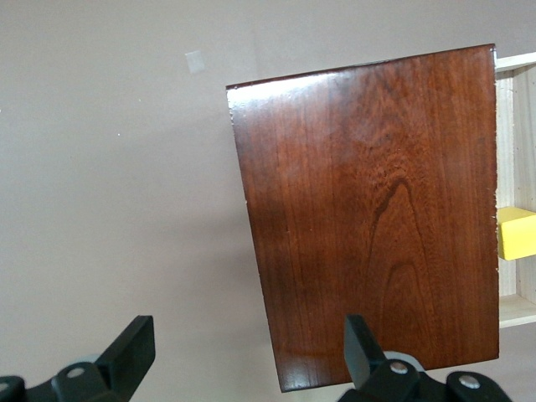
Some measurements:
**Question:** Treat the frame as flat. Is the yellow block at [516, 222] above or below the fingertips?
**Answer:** above

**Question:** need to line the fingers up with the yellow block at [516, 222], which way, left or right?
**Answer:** right

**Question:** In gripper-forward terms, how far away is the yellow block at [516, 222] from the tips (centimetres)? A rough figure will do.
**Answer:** 22 centimetres

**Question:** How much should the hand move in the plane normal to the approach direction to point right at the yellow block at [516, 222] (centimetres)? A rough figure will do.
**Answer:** right by 30 centimetres; up by 2 centimetres

